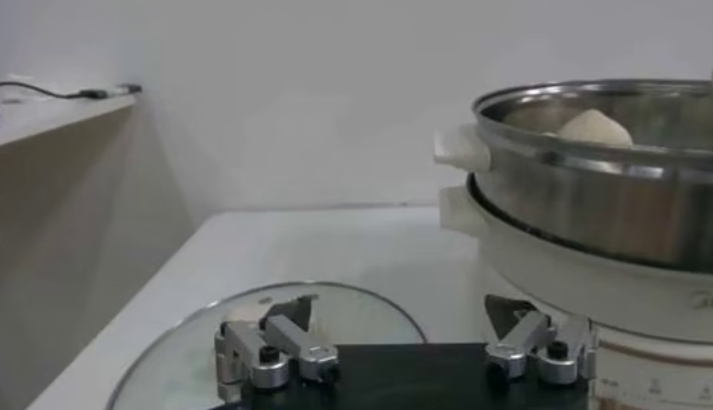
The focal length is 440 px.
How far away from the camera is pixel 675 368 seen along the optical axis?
0.276m

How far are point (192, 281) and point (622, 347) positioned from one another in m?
0.480

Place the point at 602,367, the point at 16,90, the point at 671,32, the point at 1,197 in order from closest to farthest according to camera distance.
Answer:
the point at 602,367, the point at 671,32, the point at 16,90, the point at 1,197

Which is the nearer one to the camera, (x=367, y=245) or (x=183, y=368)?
(x=183, y=368)

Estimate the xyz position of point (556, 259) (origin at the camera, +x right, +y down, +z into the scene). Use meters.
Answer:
(0.141, 0.039, 0.299)

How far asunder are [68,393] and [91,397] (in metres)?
0.025

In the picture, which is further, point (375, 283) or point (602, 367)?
point (375, 283)

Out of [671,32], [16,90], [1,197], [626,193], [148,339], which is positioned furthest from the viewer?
[1,197]

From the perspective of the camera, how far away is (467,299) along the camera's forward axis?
486 millimetres

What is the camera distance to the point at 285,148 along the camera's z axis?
714mm

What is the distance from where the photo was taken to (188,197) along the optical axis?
2.500ft

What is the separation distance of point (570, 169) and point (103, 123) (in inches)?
28.34

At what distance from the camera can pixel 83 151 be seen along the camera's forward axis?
744 mm

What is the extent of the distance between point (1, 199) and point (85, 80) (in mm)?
285

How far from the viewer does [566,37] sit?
1.970 feet

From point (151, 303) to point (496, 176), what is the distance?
42.7 cm

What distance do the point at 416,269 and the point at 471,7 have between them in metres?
0.372

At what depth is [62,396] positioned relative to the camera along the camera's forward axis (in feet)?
1.325

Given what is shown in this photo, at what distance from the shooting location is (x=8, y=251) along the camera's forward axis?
83.3 centimetres

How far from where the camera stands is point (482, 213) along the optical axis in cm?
35.8

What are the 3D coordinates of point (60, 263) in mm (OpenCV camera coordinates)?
(-554, 110, 836)

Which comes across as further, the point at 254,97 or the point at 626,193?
the point at 254,97

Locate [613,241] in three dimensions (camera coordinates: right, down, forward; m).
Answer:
(0.161, 0.023, 0.264)
